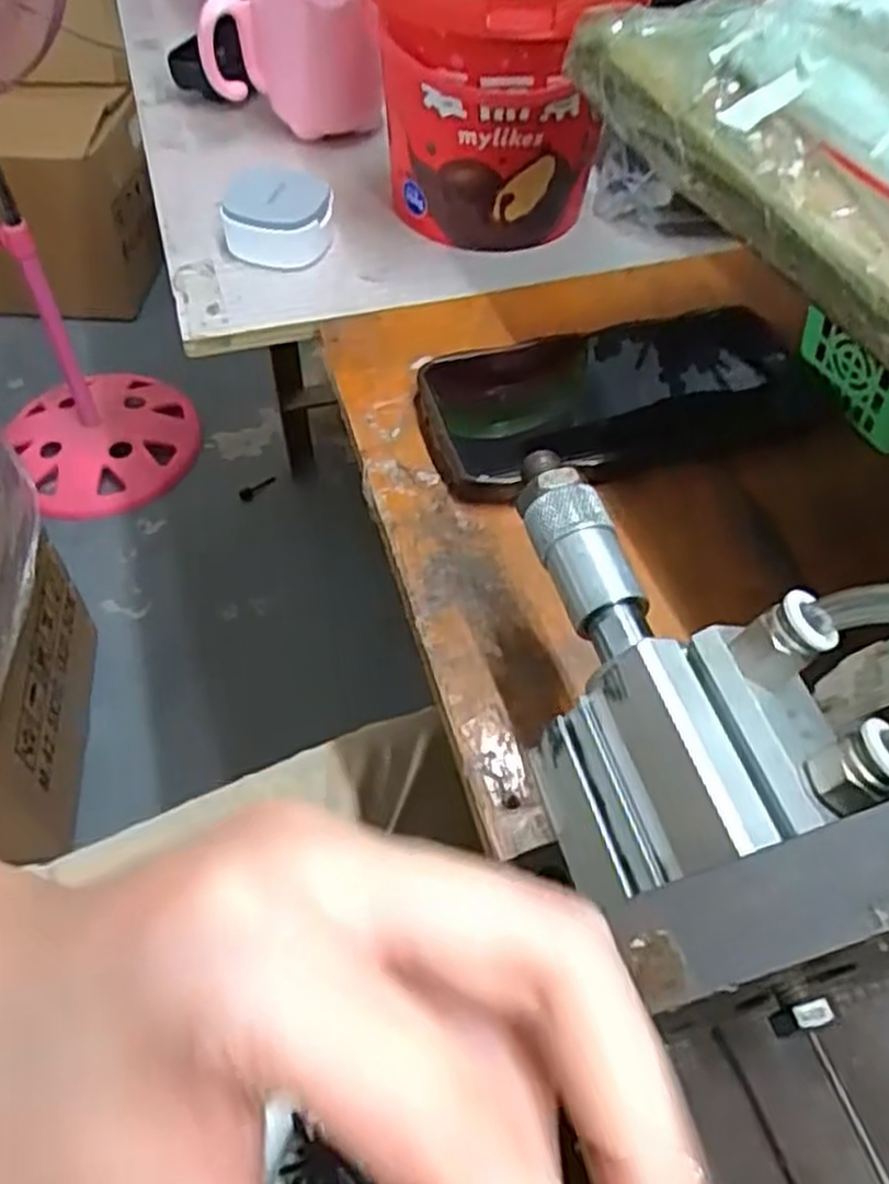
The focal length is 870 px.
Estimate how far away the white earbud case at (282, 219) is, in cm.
45.6
